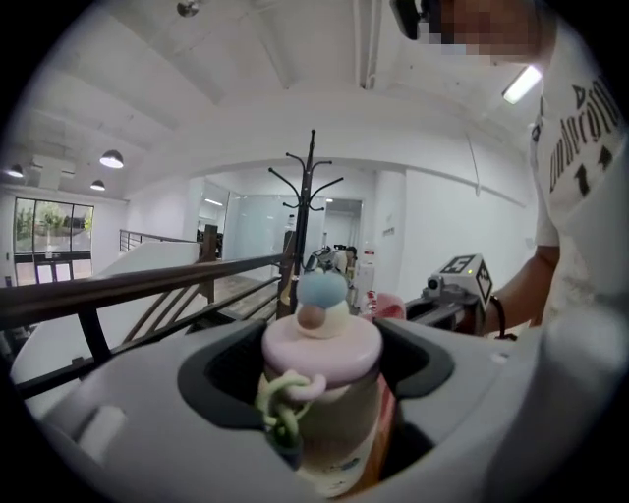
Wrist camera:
Say whether the spot at (404, 153) is located less than 0.93 meters from the camera that shot this. (yes/no)
no

Which lies at a shorter distance from the camera: the spot at (232, 187) or the spot at (394, 312)?
the spot at (394, 312)

Can you tell how far the spot at (384, 135) is from the camera?
about 1.40 meters

Depth reading at the spot at (330, 135)?
about 1.51 meters

How far apart, point to point, are the spot at (394, 312) and the spot at (411, 265)?
about 1.63 meters

From where this photo was taken, how far away is the spot at (411, 265)?
about 1.46 meters

